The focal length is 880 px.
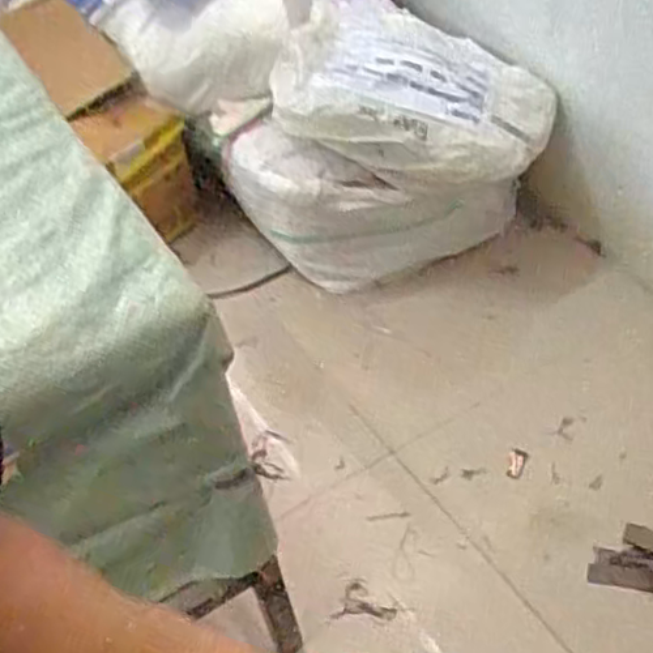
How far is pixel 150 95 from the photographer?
4.584ft

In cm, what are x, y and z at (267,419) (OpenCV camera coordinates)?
(-8.4, 13.5, 127.6)

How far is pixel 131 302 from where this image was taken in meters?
0.637

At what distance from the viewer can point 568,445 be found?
122.6 cm

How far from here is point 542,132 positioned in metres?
1.318

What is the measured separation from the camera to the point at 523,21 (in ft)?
4.304

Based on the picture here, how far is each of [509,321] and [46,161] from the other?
0.864 m

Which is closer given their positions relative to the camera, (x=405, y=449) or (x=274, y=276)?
(x=405, y=449)

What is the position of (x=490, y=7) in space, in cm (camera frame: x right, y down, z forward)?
(25.0, -47.9, 135.4)

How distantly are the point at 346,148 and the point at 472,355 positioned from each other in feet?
1.184

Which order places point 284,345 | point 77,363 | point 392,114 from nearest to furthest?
point 77,363 → point 392,114 → point 284,345

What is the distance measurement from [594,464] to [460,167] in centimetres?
46.2

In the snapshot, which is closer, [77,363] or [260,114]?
[77,363]

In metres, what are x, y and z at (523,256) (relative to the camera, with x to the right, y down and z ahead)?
(0.327, -0.116, 1.449)

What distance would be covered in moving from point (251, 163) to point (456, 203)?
1.018ft

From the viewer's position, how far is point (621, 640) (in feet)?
3.324

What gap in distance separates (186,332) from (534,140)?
815mm

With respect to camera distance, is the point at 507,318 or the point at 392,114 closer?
the point at 392,114

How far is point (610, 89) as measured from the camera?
1312 mm

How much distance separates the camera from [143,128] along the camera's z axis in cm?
141.8

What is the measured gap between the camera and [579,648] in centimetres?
102.3

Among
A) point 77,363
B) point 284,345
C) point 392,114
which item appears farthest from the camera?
point 284,345

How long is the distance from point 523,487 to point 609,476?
4.82 inches
